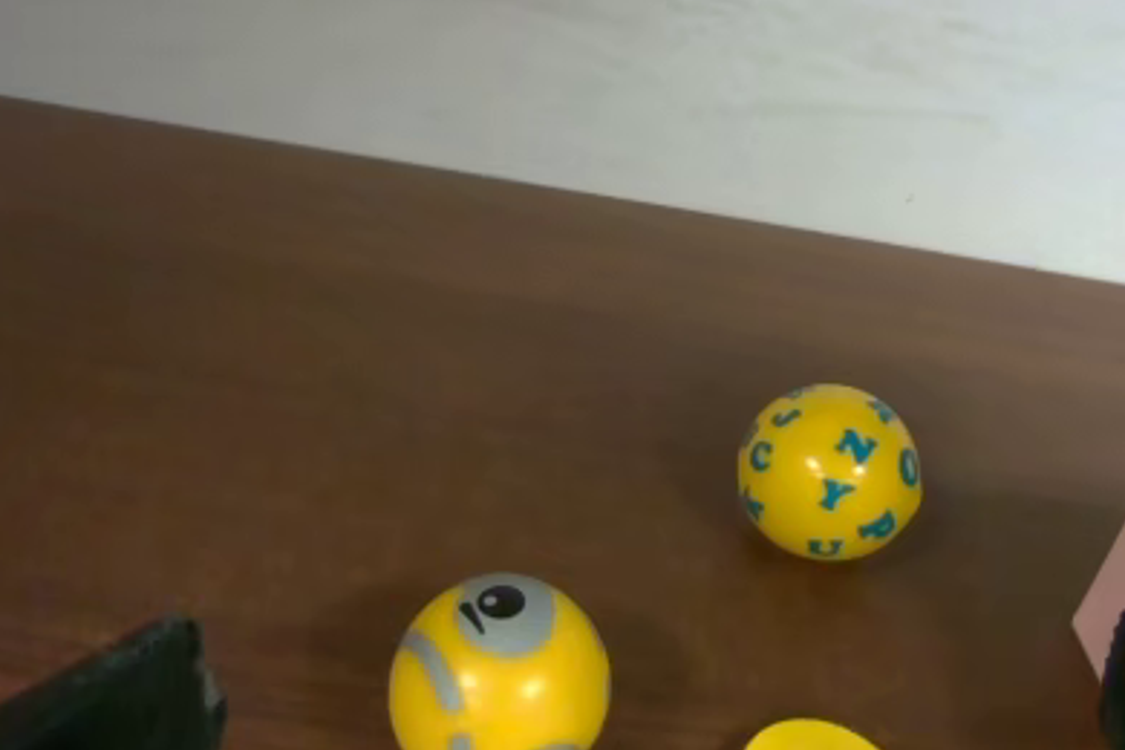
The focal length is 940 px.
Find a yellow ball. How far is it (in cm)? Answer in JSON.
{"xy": [503, 659], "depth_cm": 22.7}
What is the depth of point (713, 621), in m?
0.322
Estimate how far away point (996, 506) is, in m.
0.401
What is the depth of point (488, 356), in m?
0.440
